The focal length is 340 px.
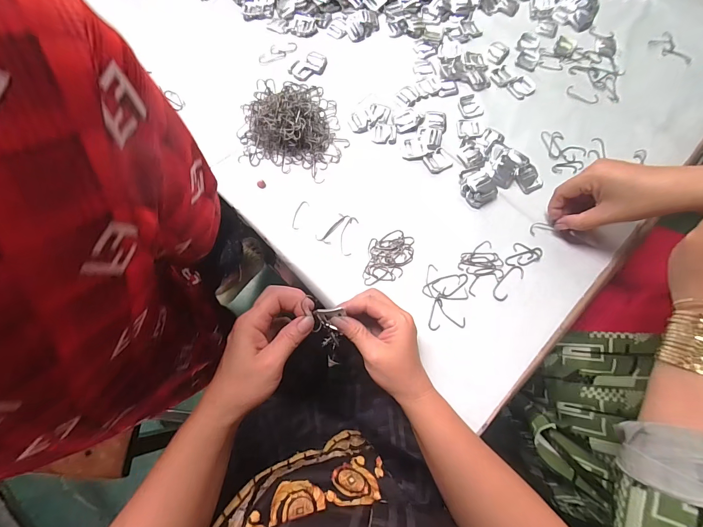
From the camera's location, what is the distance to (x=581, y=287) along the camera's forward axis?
1.321ft

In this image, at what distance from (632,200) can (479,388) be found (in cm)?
25.3

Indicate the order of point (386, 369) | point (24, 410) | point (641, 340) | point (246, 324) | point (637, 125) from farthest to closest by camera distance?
point (637, 125), point (641, 340), point (386, 369), point (246, 324), point (24, 410)

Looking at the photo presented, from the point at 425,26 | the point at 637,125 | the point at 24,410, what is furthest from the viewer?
the point at 425,26

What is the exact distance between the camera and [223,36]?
53.0cm

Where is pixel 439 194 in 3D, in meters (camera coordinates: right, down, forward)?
(0.116, -0.091, 0.441)

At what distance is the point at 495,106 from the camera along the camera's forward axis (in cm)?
48.8

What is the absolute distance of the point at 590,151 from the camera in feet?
1.525

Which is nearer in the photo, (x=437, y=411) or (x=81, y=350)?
(x=81, y=350)

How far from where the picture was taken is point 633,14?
0.556 m

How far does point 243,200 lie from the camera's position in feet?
1.445

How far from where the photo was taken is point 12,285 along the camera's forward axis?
0.473 ft

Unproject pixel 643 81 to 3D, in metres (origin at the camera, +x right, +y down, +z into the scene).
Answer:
(0.441, -0.274, 0.505)

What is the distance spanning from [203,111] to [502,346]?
508 mm

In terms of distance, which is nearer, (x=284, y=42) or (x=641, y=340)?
(x=641, y=340)

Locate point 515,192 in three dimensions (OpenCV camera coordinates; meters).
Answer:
(0.218, -0.094, 0.444)

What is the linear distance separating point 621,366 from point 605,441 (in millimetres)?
85

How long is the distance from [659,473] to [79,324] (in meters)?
0.414

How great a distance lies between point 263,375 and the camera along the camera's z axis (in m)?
0.279

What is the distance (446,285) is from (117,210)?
33.4cm

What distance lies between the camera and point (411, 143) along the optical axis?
46.3 centimetres

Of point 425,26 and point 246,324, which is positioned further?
point 425,26

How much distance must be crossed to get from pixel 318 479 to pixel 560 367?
0.342 m
